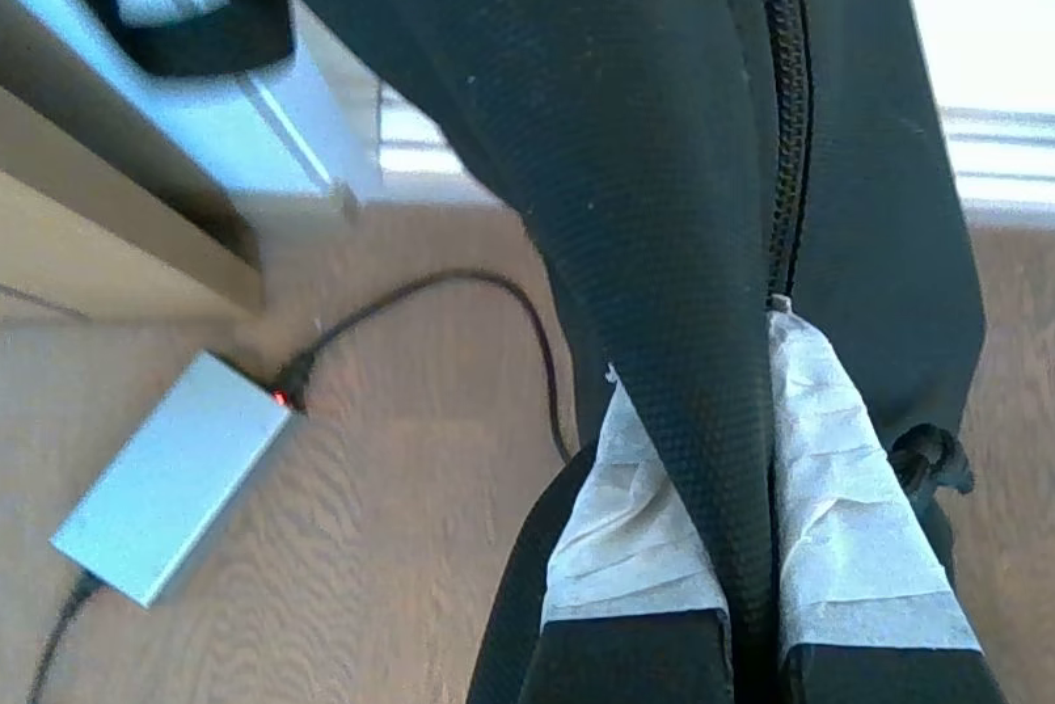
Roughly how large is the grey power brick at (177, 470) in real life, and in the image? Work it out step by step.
Actual span ≈ 21.8 cm
Opposite edges: (97, 579), (247, 377)
Apparent span = √((247 − 97)² + (579 − 377)²) = 252 px
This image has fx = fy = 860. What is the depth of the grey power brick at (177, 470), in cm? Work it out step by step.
Depth = focal length × actual span ÷ apparent span = 860 × 21.8 ÷ 252 = 74.4 cm
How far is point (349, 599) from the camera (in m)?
0.828
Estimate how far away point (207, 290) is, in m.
0.716
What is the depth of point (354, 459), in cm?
84.6
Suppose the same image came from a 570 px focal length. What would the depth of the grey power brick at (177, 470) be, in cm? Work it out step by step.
Depth = focal length × actual span ÷ apparent span = 570 × 21.8 ÷ 252 = 49.3 cm
